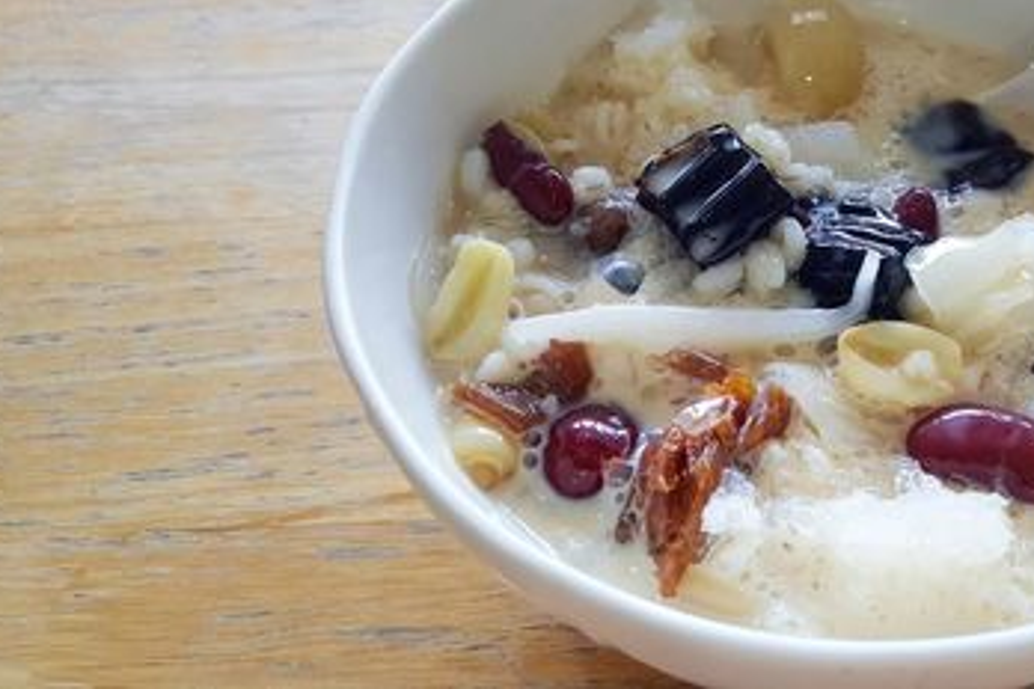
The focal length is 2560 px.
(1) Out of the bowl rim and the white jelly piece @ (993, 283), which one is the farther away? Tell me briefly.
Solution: The white jelly piece sits farther back.
